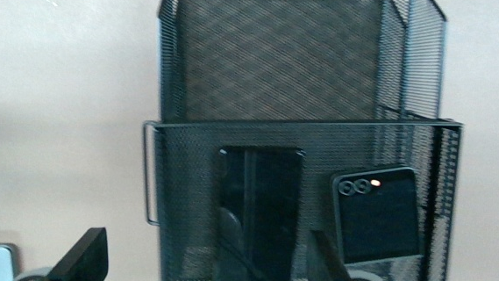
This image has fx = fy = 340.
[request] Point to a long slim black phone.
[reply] x=257, y=233
